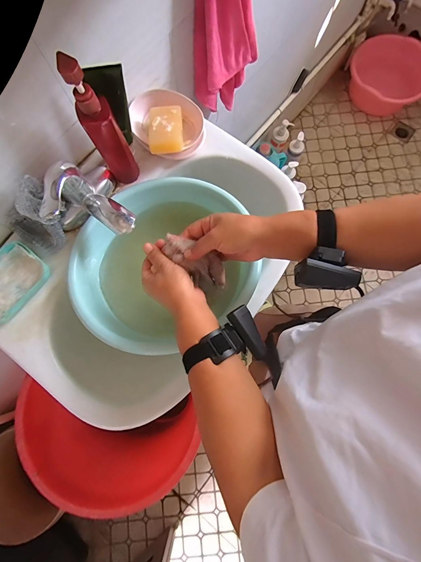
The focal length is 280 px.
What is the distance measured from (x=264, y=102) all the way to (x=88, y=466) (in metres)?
1.545

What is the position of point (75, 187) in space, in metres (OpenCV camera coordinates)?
(-0.218, -0.152, 0.457)

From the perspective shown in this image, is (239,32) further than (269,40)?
No

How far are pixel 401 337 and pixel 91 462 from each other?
85.7 cm

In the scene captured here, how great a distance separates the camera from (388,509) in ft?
0.503

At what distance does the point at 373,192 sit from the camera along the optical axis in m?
1.428

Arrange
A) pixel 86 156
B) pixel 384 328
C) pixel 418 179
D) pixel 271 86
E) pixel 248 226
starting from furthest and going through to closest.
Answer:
pixel 418 179 → pixel 271 86 → pixel 86 156 → pixel 248 226 → pixel 384 328

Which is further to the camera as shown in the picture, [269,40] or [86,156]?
[269,40]

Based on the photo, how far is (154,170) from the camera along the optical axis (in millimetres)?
541

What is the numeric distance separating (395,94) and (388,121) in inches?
14.15

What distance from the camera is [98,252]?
0.524 meters

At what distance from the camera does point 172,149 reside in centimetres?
50.0

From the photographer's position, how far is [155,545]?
1.038 m

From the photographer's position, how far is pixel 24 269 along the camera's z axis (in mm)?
496

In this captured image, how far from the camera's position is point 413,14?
144.3 cm

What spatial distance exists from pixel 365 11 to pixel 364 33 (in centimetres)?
12.0

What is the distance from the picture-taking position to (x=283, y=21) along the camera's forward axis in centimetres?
104.7

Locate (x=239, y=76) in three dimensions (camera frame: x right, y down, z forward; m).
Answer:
(0.067, -0.476, 0.657)

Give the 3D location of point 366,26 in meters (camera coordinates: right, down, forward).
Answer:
(0.754, -1.230, 1.365)

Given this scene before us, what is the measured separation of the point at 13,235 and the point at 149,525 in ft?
3.983

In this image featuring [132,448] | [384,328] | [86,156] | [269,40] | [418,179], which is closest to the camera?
[384,328]

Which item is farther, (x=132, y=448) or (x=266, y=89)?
(x=266, y=89)

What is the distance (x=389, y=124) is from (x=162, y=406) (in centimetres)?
184.8
